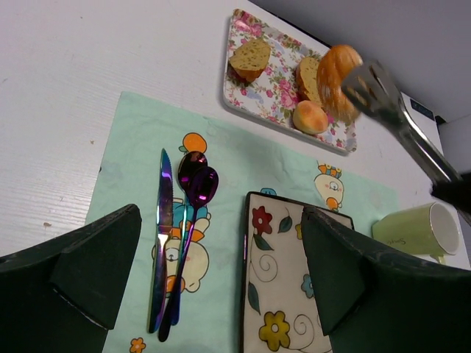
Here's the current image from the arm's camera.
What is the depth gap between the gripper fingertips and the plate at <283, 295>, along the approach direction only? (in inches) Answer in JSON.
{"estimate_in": 1.8}
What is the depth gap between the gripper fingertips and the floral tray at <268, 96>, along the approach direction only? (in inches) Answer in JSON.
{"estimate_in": 13.8}
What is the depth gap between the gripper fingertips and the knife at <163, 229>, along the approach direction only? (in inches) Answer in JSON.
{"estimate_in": 3.6}
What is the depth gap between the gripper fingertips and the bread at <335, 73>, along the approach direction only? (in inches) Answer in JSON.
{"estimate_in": 8.4}
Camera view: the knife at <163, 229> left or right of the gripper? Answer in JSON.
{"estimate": "left"}
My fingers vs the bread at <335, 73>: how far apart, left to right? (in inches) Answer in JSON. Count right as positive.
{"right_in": 4.8}
